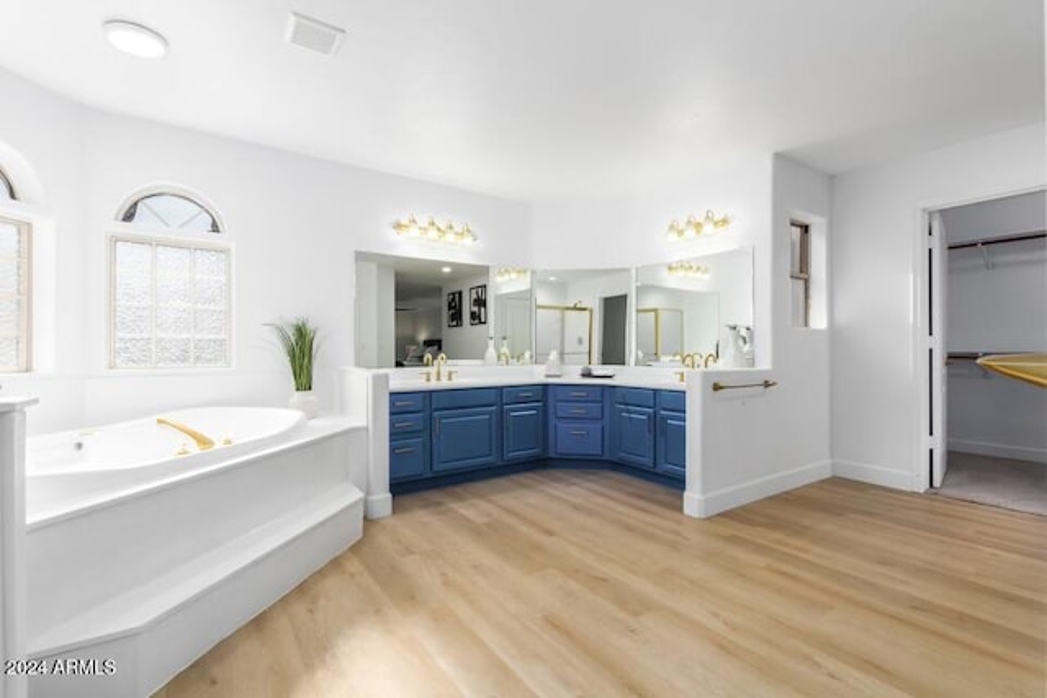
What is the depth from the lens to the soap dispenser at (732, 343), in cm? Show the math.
Edge pixels: (728, 324), (734, 367)
True size parallel to the image plane ≈ 32.2 cm
Size in pixels = sqrt((734 - 728)^2 + (367 - 324)^2) = 43 px
Focal length ≈ 490 px
Distance from the camera = focal length * true size / size in pixels = 490 * 32.2 / 43 = 366.9 cm
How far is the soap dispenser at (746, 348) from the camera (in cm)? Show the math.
Edge pixels: (745, 325), (751, 367)
True size parallel to the image plane ≈ 31.1 cm
Size in pixels = sqrt((751 - 745)^2 + (367 - 325)^2) = 42 px
Distance from the camera = focal length * true size / size in pixels = 490 * 31.1 / 42 = 362.8 cm
